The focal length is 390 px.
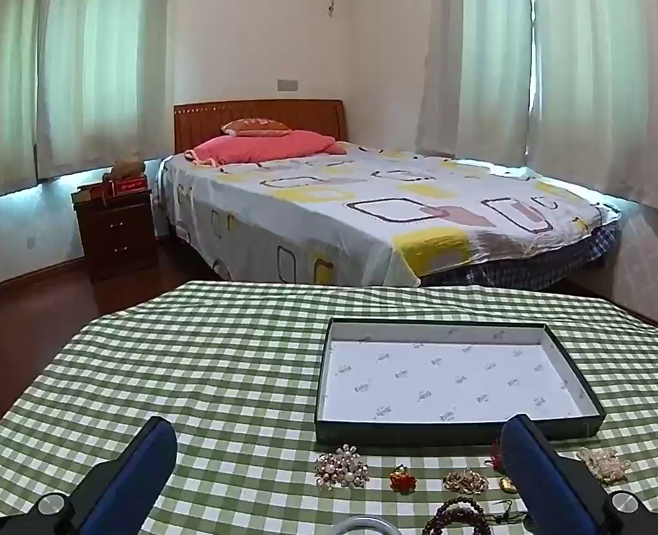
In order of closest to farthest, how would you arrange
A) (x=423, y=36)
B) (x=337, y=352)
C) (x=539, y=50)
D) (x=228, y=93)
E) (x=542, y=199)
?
(x=337, y=352)
(x=542, y=199)
(x=539, y=50)
(x=423, y=36)
(x=228, y=93)

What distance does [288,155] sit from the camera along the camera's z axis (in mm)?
2274

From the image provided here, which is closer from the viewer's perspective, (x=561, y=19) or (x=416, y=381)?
(x=416, y=381)

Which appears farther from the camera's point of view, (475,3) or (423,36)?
(423,36)

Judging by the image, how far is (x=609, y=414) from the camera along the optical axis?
38.4 centimetres

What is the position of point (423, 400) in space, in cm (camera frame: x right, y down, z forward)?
(11.1, 15.5, 43.7)

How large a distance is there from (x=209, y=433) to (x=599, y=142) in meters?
1.896

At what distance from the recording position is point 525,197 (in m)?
1.381

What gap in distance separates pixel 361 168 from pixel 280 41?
5.173 feet

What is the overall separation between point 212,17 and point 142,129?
95.2cm

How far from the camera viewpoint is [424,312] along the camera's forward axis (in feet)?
2.051

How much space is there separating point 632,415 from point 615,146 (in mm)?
1539

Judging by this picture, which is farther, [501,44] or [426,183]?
[501,44]

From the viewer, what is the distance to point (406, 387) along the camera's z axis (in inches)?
18.09

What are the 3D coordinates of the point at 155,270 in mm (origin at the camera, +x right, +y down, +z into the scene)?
(-1023, -3, 2165)

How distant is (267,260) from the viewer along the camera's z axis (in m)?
1.206

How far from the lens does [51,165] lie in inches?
72.60

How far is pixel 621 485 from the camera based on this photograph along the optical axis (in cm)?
27.9

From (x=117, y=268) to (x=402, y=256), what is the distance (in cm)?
189.4

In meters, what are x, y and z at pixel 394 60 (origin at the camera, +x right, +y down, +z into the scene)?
(0.455, -1.492, 2.519)

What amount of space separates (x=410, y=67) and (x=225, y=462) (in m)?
2.687

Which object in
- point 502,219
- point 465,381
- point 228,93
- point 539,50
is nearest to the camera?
point 465,381

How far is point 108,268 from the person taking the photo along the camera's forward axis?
2.032m
